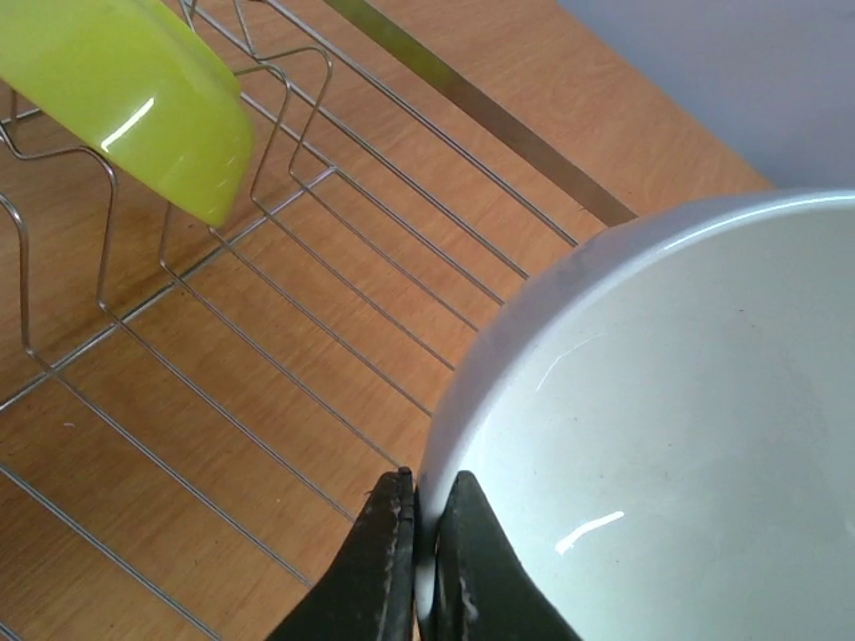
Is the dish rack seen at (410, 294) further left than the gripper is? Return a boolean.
true

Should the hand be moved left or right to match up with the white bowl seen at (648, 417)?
right

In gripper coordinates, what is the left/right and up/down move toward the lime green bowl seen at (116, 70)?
left by 10 cm, then up by 7 cm

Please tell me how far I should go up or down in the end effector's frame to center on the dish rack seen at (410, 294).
down by 5 cm

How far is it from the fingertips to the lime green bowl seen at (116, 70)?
16 cm

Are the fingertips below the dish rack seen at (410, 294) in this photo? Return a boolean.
true

